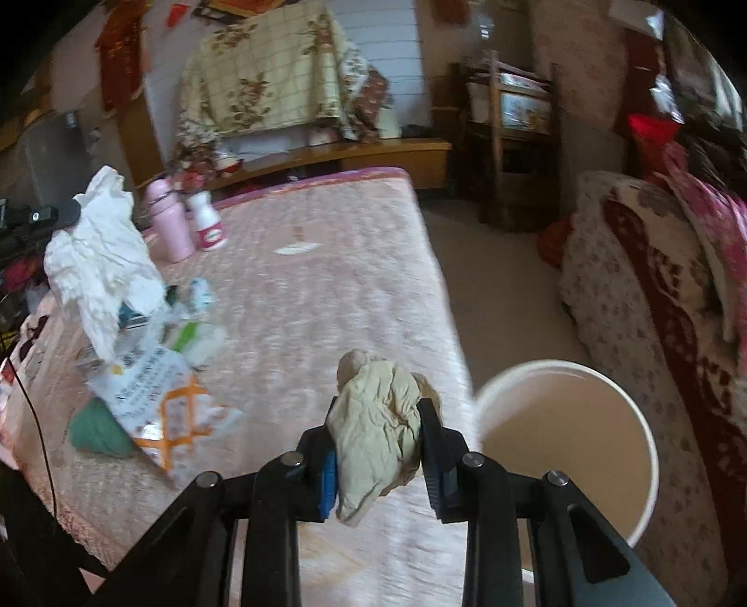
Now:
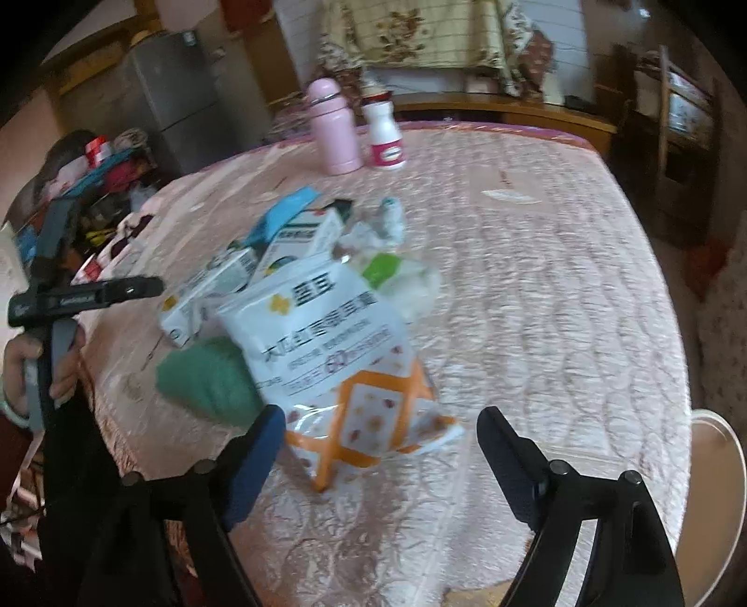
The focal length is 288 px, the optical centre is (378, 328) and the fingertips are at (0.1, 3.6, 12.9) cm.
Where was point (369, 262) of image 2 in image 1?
[182, 331]
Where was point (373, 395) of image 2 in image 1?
[174, 406]
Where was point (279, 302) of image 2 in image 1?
[117, 368]
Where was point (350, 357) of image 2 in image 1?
[160, 388]
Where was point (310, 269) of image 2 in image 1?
[131, 345]
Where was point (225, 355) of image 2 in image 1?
[100, 408]
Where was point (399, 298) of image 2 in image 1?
[195, 350]
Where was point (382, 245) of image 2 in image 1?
[190, 316]
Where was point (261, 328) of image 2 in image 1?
[110, 386]
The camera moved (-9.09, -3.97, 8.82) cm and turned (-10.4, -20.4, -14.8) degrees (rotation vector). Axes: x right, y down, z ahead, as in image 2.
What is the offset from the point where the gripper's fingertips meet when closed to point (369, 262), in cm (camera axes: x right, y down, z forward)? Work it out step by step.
Same point in image 1: (182, 331)
Lens distortion: too large to triangulate
Depth ≈ 21.7 cm
Right of the camera = (x - centre x) · depth / focal length = (369 - 378) · 21.7 / 288 = -0.7 cm
Down from the camera = (y - centre y) · depth / focal length = (262 - 328) · 21.7 / 288 = -5.0 cm
From the fingertips = (right, down, depth) - fingertips = (-0.7, -5.0, 21.7) - (0.1, 3.6, 12.9) = (-0.8, -8.6, 8.8) cm
Would closing now pinch that exact spot? no
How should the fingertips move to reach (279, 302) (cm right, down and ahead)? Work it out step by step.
Same point in image 1: (117, 368)
Lens distortion: too large to triangulate
Depth ≈ 13.9 cm
Right of the camera ≈ -5.0 cm
Down from the camera ≈ -1.3 cm
From the fingertips = (right, down, depth) - fingertips = (-5.0, -1.3, 13.9) - (0.1, 3.6, 12.9) = (-5.1, -4.9, 1.0) cm
Would closing now pinch that exact spot? no
